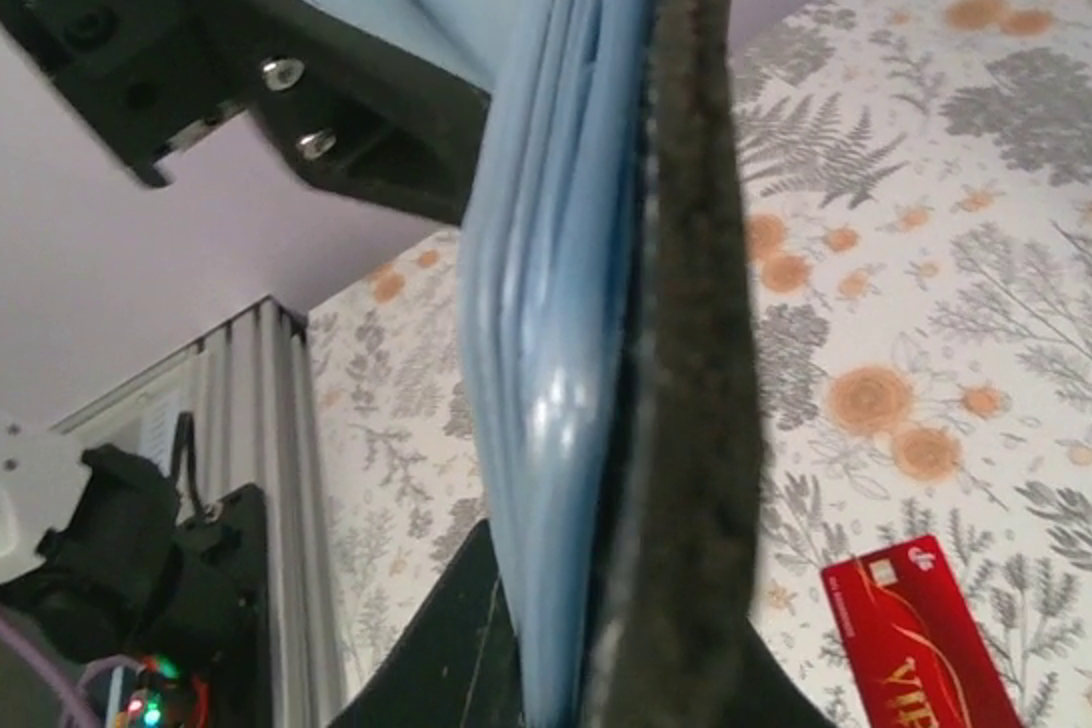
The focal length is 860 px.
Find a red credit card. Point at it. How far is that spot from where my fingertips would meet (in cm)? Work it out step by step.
Where the fingertips would meet: pixel (589, 561), depth ≈ 9.5 cm
Red credit card: pixel (925, 669), depth ≈ 34.6 cm
Forward = object depth - fingertip depth = 34.6 - 9.5 = 25.1 cm
Right of the fingertips ≈ 14.2 cm
Down from the fingertips ≈ 13.4 cm
Total distance = √(forward² + right² + down²) = √(25.1² + 14.2² + 13.4²) = 31.8 cm
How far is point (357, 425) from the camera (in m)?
0.60
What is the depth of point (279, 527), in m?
0.56
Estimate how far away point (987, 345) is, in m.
0.43
